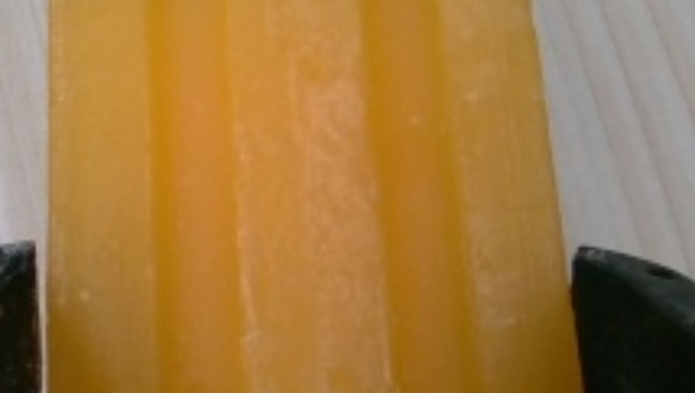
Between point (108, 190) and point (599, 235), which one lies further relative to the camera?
point (599, 235)

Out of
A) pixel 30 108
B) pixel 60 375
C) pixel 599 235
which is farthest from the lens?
pixel 599 235

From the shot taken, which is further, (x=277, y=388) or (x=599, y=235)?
(x=599, y=235)

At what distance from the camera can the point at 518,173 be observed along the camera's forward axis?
0.108 m

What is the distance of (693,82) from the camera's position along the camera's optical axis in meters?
0.211

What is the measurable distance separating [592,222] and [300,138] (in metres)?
0.118

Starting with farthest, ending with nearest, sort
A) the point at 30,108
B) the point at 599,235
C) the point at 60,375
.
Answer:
the point at 599,235 > the point at 30,108 > the point at 60,375

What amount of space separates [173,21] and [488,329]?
0.211 ft

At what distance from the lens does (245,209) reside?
9.8 cm

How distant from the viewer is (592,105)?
0.204 meters

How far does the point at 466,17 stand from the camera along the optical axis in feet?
0.366

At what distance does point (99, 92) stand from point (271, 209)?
3.1 cm

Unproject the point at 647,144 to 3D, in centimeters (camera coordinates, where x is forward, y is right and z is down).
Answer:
(20.4, 7.8, -1.3)

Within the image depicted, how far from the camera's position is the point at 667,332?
81 mm

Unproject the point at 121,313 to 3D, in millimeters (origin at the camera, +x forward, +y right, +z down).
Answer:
(94, -31, 16)

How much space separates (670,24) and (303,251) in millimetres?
158

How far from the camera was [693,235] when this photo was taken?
20.1 centimetres

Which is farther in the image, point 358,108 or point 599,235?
point 599,235

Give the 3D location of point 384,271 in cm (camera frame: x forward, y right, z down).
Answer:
(10.1, 0.5, 1.1)

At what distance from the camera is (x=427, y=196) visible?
0.345 feet

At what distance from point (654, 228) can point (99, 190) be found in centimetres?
15.4

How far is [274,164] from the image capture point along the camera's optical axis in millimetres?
101
